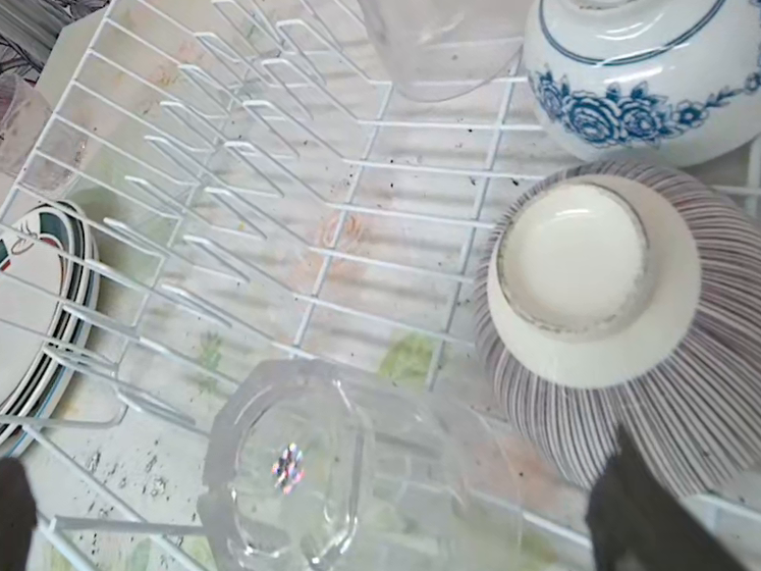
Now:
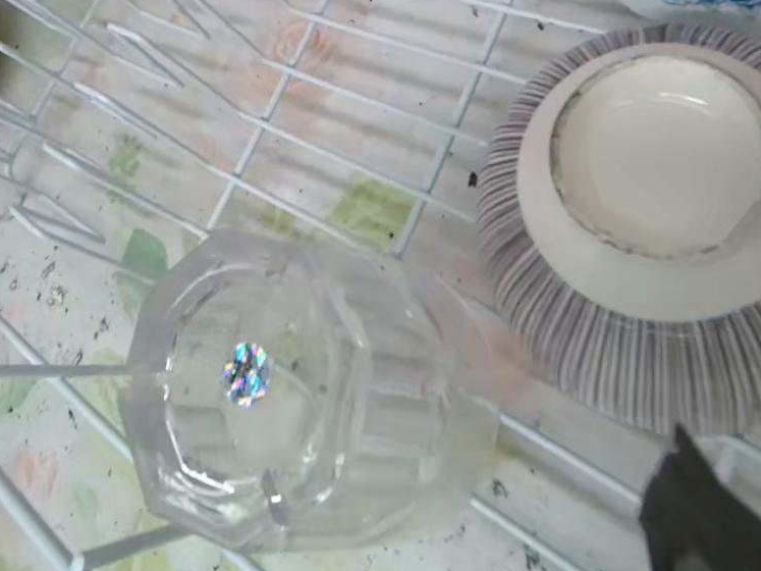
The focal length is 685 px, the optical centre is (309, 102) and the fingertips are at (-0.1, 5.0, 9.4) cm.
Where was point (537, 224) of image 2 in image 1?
[501, 327]
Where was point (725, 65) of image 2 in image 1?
[611, 183]
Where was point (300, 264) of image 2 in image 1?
[317, 376]
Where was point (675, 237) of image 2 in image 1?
[588, 314]
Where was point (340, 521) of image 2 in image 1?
out of view
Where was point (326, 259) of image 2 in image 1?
[341, 374]
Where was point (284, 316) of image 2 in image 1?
[310, 417]
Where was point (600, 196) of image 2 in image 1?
[536, 295]
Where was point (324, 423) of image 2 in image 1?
[341, 491]
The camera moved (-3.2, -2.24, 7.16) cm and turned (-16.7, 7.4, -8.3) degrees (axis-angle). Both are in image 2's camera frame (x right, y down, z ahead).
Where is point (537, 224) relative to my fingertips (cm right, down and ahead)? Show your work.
Same point in image 1: (501, 327)
Lens distortion: small
Without the rotation = (501, 327) rotated by (16.7, -7.4, 8.3) degrees = (383, 134)
Parallax in x = 383 - 537 = -154 px
Pixels from centre = 383 - 309 = 74 px
Depth = (focal length * move right - pixels from centre * move ahead) / parallax = (685 * (-3.2) - 74 * 7.16) / (-154) = (-2192 - 529.84) / (-154) = -2721.84 / (-154) = 17.7 cm
Right of the camera ≈ 5.9 cm
Down from the camera ≈ 3.0 cm
Offset = (right, down, depth) - fingertips = (5.9, 3.0, 17.7) - (-0.1, 5.0, 9.4) = (6.0, -2.0, 8.3) cm
If I closed now, would that point be between the fingertips? no
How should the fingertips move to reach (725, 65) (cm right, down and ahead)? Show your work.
Same point in image 1: (611, 183)
Lens distortion: small
Without the rotation = (611, 183) rotated by (16.7, -7.4, 8.3) degrees = (510, 18)
Parallax in x = 510 - 725 = -215 px
Pixels from centre = 510 - 309 = 201 px
Depth = (focal length * move right - pixels from centre * move ahead) / parallax = (685 * (-3.2) - 201 * 7.16) / (-215) = (-2192 - 1439.16) / (-215) = -3631.16 / (-215) = 16.9 cm
Right of the camera = (x - centre x) * depth / focal length = (725 - 309) * 16.9 / 685 = 10.3 cm
Down from the camera = (y - centre y) * depth / focal length = (65 - 102) * 16.9 / 685 = -0.9 cm
Offset = (right, down, depth) - fingertips = (10.3, -0.9, 16.9) - (-0.1, 5.0, 9.4) = (10.4, -5.9, 7.5) cm
If I closed now, would that point be between the fingertips? no
